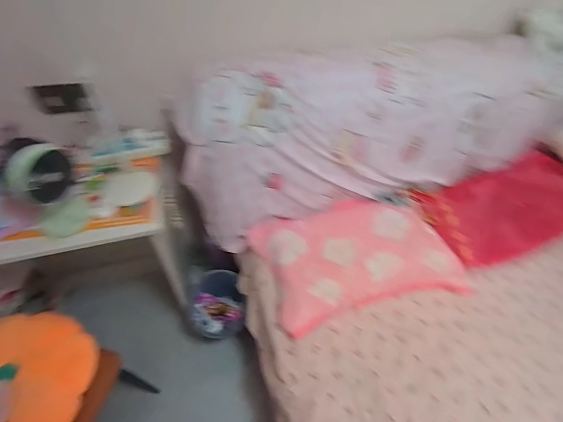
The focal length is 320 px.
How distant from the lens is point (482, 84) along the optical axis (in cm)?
110.8

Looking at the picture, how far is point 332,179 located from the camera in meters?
1.149

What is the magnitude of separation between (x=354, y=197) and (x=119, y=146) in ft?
2.769

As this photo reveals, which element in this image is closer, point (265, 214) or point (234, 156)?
point (234, 156)

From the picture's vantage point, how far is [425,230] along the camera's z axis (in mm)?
1190

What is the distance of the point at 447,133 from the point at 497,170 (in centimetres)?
30.1

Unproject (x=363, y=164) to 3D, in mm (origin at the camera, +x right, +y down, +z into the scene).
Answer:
(298, -171, 1146)

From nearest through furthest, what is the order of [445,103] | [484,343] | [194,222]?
[484,343], [445,103], [194,222]

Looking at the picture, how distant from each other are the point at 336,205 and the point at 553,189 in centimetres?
83.3

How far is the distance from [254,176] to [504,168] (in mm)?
1018

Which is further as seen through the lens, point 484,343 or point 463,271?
point 463,271

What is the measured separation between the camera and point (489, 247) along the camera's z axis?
1.196 metres

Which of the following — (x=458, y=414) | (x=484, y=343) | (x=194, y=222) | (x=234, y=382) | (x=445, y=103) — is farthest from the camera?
(x=194, y=222)

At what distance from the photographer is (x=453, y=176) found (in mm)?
1270

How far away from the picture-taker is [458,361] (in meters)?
0.914

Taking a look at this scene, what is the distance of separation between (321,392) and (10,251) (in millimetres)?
867

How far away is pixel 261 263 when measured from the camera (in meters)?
1.124

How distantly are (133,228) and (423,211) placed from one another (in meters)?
1.003

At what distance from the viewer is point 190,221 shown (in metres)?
1.436

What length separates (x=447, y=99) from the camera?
1.113 metres

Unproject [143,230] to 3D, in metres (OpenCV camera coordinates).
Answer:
(-0.371, 0.052, 0.855)

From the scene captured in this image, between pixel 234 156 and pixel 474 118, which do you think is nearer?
pixel 234 156

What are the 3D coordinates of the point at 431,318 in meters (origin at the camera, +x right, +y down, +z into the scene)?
(0.467, 0.337, 0.981)
